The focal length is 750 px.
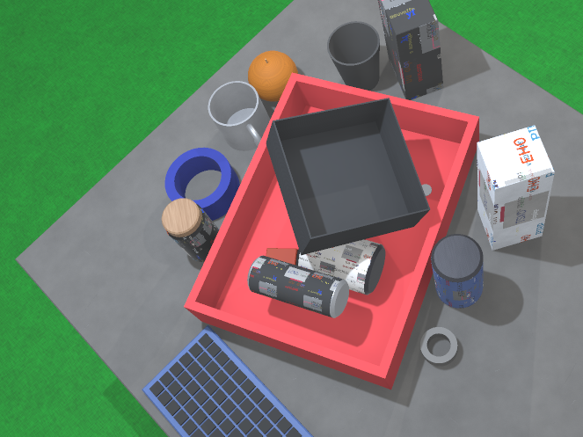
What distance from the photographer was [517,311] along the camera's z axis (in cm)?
102.7

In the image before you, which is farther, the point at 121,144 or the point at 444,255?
the point at 121,144

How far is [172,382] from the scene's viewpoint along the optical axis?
3.563 feet

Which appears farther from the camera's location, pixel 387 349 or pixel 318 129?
pixel 318 129

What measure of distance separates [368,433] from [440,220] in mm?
303

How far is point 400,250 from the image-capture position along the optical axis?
1098mm

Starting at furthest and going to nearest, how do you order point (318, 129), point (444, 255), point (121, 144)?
1. point (121, 144)
2. point (318, 129)
3. point (444, 255)

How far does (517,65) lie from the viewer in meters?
2.042

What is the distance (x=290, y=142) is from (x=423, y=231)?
235 mm

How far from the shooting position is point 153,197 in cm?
123.4

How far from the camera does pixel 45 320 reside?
2.057 metres

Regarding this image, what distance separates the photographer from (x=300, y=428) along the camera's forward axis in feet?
3.339

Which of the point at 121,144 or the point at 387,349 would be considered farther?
the point at 121,144

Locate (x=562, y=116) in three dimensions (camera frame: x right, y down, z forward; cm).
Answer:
(41.2, -15.5, 112.7)

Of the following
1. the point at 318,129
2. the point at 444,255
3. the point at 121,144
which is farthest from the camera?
the point at 121,144

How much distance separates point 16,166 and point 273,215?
1.377m

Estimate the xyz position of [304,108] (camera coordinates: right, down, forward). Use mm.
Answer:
(22, -180, 1234)

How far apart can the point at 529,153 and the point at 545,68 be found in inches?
48.83

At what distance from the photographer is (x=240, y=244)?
3.772 feet

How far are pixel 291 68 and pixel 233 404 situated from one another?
52.7cm

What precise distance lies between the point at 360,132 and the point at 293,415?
41.2 centimetres

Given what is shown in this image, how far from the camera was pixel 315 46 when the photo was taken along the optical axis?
128.3 cm

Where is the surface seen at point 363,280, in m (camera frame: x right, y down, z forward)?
(0.098, 0.085, 1.027)
